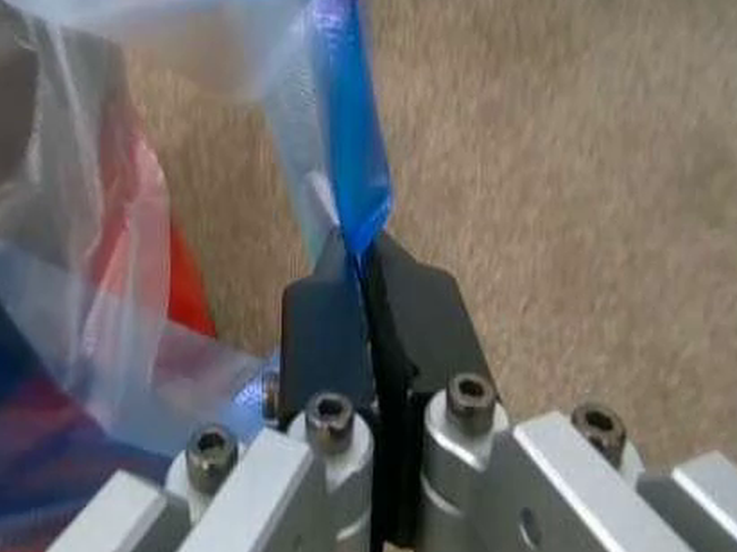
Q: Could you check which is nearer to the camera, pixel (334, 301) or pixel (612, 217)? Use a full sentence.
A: Measured from the camera, the closer of pixel (334, 301) and pixel (612, 217) is pixel (334, 301).
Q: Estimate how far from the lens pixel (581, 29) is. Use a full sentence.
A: Looking through the camera, pixel (581, 29) is about 40.2 centimeters away.
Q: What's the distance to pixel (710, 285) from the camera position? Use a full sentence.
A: The camera is separated from pixel (710, 285) by 33.0 centimeters.
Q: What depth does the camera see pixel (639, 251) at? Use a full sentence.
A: Seen from the camera, pixel (639, 251) lies at a depth of 34.1 centimeters.
